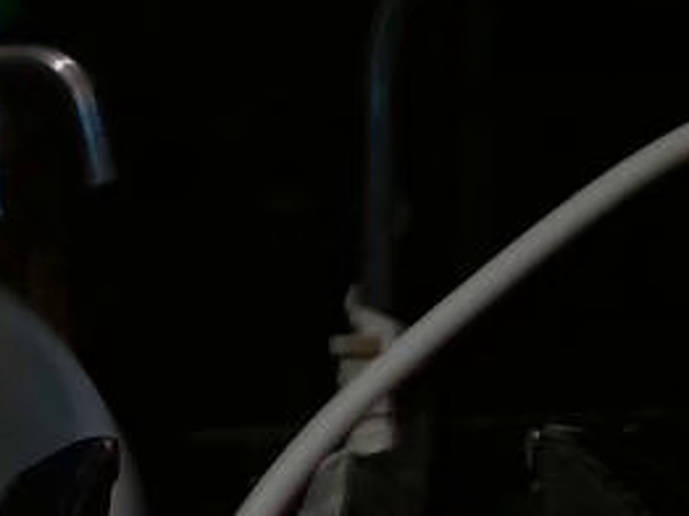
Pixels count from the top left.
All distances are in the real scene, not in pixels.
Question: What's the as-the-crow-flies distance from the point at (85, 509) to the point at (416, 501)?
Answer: My estimate is 34.5 cm.

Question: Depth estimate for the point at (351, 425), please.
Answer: 33.5 cm, roughly.

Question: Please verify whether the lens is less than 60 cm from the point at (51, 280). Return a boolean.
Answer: true

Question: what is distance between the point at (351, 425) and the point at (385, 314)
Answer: About 12.1 cm apart.

